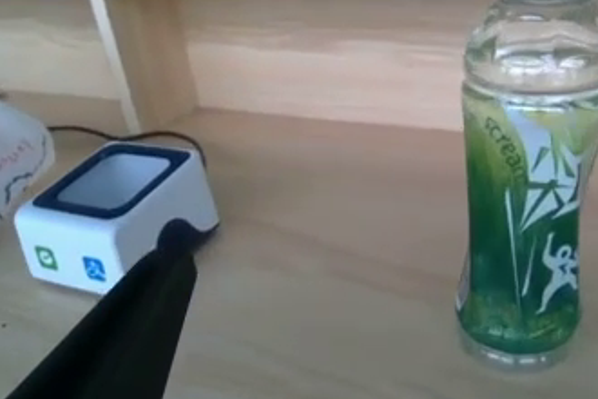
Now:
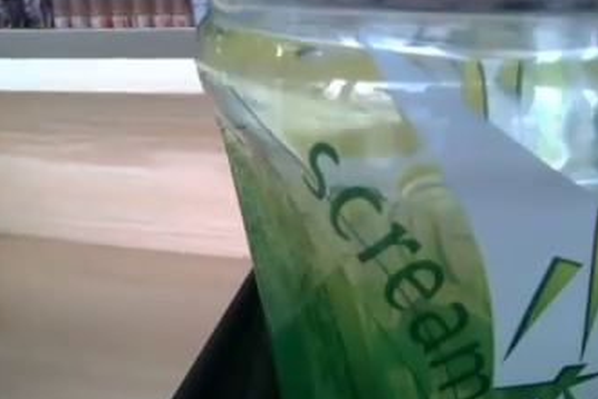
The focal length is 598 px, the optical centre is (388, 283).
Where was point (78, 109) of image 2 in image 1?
[287, 8]
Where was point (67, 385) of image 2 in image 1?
[299, 193]
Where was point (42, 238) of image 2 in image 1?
[246, 112]
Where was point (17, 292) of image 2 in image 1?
[242, 143]
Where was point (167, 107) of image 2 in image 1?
[357, 6]
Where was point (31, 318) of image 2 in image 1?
[259, 158]
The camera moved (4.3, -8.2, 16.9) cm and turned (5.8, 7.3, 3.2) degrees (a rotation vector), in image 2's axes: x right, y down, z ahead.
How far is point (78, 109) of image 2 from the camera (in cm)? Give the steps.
Match in image 1: (287, 8)
Lens distortion: small
Without the rotation = (287, 8) rotated by (-5.8, -7.3, -3.2) degrees = (199, 79)
Shift in x = 199 - 78 = 121 px
Pixels from centre = 199 - 388 = -189 px
Depth = (focal length × move right - pixels from centre × move ahead) / shift = (598 × 4.3 - (-189) × 16.9) / 121 = (2571.4 - (-3194.1)) / 121 = 5765.5 / 121 = 47.6 cm
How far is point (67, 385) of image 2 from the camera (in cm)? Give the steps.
Match in image 1: (299, 193)
Lens distortion: small
Without the rotation = (299, 193) rotated by (-5.8, -7.3, -3.2) degrees = (217, 260)
Shift in x = 217 - 67 = 150 px
Pixels from centre = 217 - 388 = -171 px
Depth = (focal length × move right - pixels from centre × move ahead) / shift = (598 × 4.3 - (-171) × 16.9) / 150 = (2571.4 - (-2889.9)) / 150 = 5461.3 / 150 = 36.4 cm
